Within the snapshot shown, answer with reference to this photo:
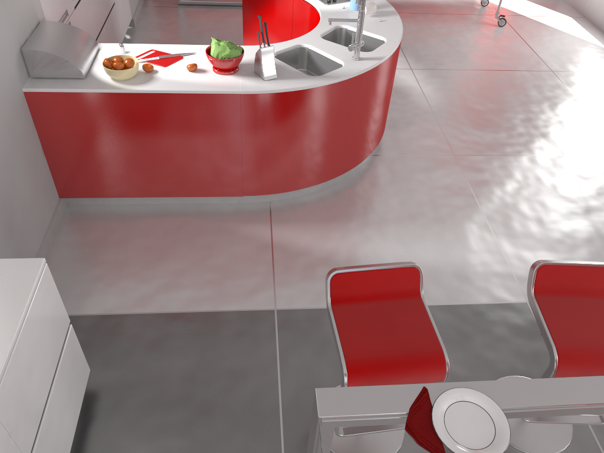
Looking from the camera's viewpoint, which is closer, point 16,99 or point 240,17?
point 16,99

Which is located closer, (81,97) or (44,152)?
(81,97)

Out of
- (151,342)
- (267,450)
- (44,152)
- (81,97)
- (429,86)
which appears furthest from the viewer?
(429,86)

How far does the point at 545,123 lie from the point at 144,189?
11.5ft

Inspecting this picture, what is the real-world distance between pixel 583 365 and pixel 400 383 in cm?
70

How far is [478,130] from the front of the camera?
4.50 metres

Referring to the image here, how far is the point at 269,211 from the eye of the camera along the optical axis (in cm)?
359

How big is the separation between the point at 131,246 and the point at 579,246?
2.93 m

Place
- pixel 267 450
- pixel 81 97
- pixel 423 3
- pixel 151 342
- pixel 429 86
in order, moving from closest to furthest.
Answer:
pixel 267 450
pixel 151 342
pixel 81 97
pixel 429 86
pixel 423 3

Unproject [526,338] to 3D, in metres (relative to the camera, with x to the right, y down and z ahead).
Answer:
(1.25, 0.63, 2.92)

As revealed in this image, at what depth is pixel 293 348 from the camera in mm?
2787

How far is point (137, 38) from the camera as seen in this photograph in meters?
5.49

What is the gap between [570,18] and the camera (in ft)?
21.6

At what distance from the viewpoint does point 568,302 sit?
215cm

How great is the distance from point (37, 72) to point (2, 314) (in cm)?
173

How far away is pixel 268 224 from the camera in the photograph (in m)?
3.49

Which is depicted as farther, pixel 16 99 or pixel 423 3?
pixel 423 3

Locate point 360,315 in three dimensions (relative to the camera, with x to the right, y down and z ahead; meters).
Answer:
(0.23, 0.35, 2.05)

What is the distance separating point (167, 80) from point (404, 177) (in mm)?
1867

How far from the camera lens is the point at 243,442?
240cm

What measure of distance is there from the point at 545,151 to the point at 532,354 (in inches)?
83.2

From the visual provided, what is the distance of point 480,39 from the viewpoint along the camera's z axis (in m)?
5.95

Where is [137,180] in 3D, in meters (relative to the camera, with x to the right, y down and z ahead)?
(-1.06, -0.30, 3.39)
